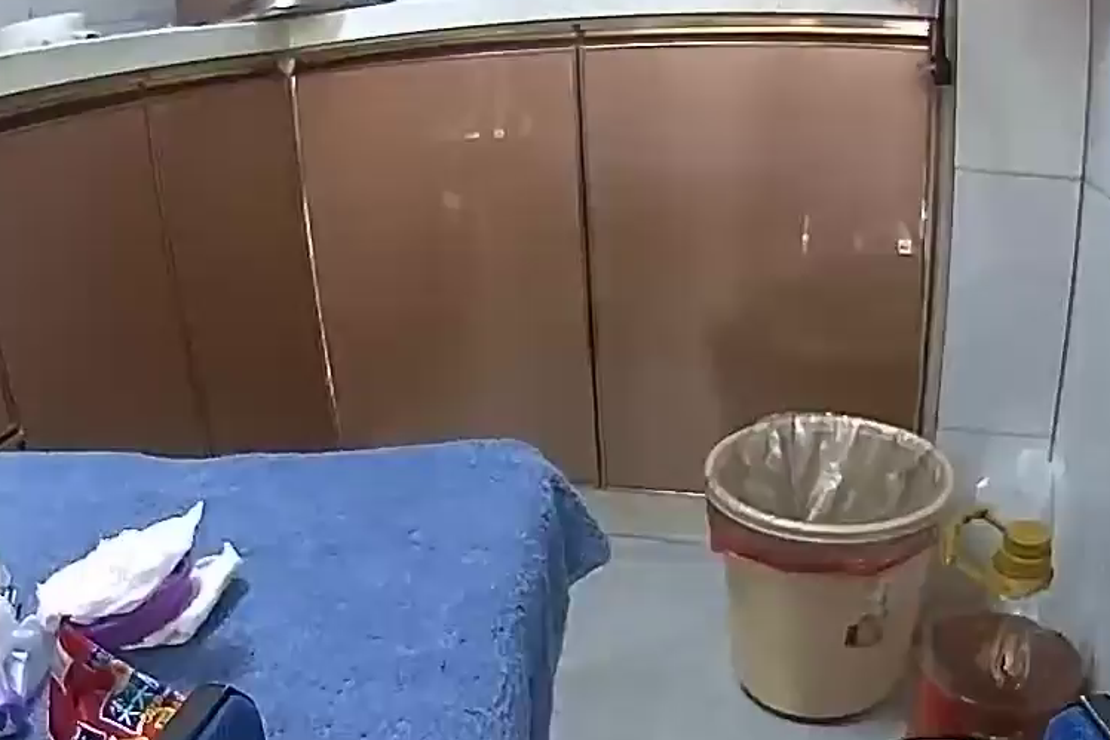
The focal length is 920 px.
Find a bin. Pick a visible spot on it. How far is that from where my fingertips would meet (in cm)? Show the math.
Where the fingertips would meet: at (661, 681), depth ≈ 12.9 cm
Bin: at (843, 582), depth ≈ 91.3 cm
Ahead = object depth - fingertip depth = 91.3 - 12.9 = 78.4 cm
Right of the fingertips ≈ 19.2 cm
Down from the fingertips ≈ 11.9 cm
Total distance = √(ahead² + right² + down²) = √(78.4² + 19.2² + 11.9²) = 81.6 cm
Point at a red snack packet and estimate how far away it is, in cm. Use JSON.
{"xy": [110, 708], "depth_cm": 31.7}
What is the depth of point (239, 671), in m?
0.404
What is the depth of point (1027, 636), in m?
0.746
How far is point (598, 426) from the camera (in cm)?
134.7
